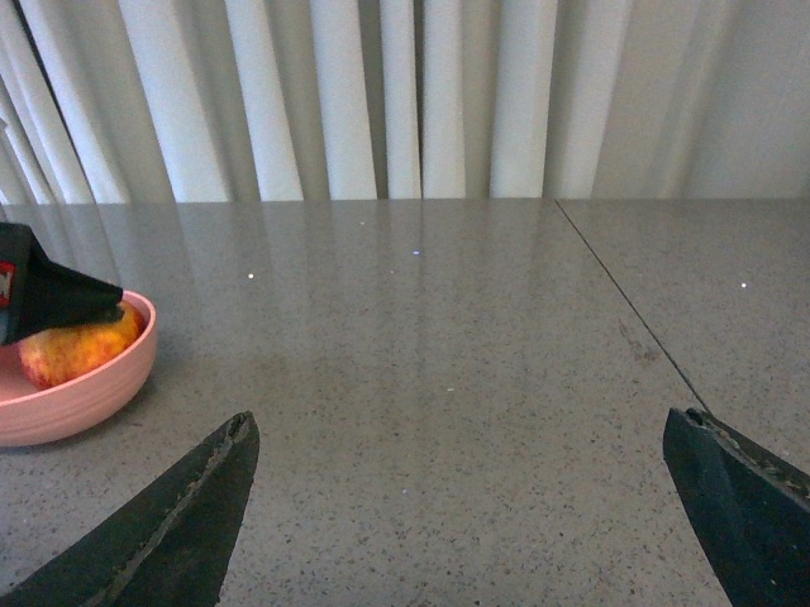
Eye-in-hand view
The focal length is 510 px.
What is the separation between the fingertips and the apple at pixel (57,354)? 29.7 centimeters
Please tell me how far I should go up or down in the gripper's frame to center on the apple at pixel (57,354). Down 10.5 centimeters
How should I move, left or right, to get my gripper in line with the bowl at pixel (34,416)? Left
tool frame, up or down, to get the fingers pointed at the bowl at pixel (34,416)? Down
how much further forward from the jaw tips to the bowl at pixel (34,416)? 12.8 centimeters
